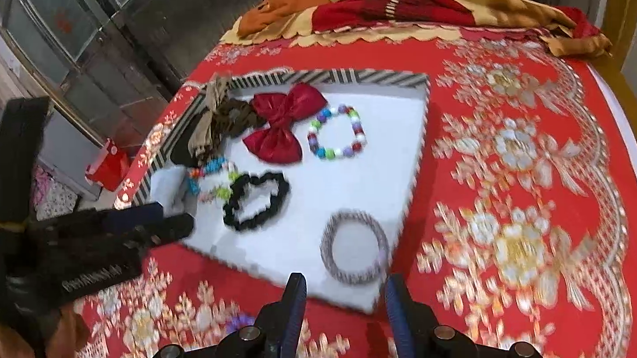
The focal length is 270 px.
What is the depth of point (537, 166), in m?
0.209
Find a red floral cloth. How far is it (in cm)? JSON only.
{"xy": [525, 241], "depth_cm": 18.6}
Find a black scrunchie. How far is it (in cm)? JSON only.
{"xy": [247, 179], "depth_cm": 25.3}
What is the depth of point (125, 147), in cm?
178.3
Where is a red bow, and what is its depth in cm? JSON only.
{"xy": [273, 143], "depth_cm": 27.5}
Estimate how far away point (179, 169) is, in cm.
28.0
